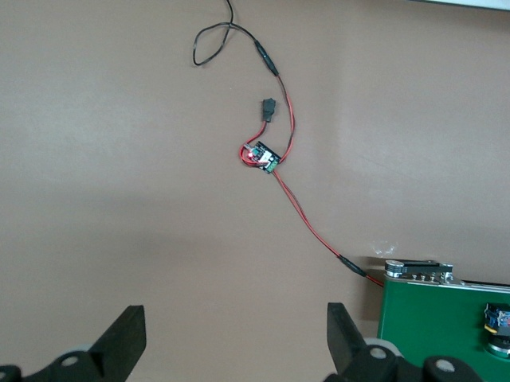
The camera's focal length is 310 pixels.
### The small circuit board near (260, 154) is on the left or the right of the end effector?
Hmm, right.

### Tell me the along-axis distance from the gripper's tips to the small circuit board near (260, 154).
Around 0.371 meters forward.

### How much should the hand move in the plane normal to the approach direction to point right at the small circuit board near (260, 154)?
Shift 0.016 meters right and 0.098 meters up.

